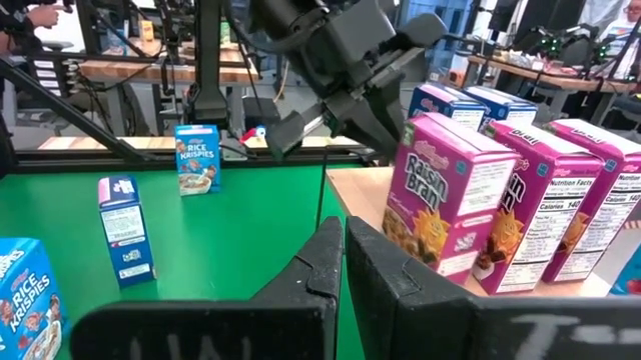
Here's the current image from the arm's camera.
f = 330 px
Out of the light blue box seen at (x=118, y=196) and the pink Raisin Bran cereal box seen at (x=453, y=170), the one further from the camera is the light blue box.
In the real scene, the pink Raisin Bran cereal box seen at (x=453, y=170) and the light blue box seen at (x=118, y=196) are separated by 35.7 cm, point to point.
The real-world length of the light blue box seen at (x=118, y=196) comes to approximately 13.8 cm.
